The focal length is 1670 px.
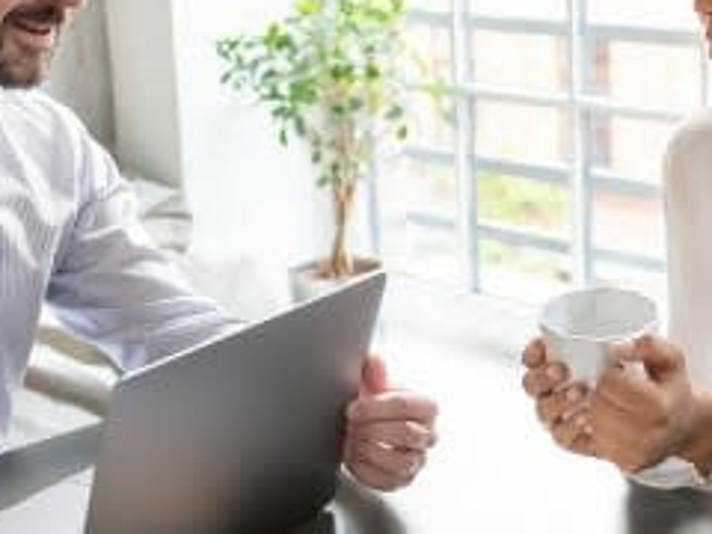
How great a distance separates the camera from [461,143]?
11.0ft

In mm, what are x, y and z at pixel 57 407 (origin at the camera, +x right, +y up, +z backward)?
(-477, -226, -2733)

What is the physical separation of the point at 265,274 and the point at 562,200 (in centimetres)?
58

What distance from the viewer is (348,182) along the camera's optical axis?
321 cm

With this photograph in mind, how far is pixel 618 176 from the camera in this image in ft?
10.0

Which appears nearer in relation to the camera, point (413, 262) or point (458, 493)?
point (458, 493)

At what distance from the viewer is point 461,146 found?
11.0 ft

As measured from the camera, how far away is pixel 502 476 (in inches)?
56.6

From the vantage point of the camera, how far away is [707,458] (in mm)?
1321

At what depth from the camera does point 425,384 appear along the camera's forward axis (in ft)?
5.96

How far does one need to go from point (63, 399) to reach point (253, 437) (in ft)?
4.11

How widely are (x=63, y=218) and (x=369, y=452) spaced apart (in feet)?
1.86

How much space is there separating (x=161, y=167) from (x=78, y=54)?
287 millimetres

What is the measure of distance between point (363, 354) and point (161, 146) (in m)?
2.08

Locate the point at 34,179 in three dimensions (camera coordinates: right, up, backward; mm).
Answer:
(-340, 93, -1801)

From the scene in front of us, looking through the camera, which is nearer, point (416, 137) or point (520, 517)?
point (520, 517)

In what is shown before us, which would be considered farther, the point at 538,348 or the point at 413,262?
the point at 413,262

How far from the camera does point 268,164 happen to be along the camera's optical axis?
3558 millimetres

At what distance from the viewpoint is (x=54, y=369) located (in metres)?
2.48

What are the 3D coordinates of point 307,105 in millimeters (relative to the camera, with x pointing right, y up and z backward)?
(-90, 303, -3135)

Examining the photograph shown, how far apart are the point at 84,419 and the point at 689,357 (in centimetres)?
126
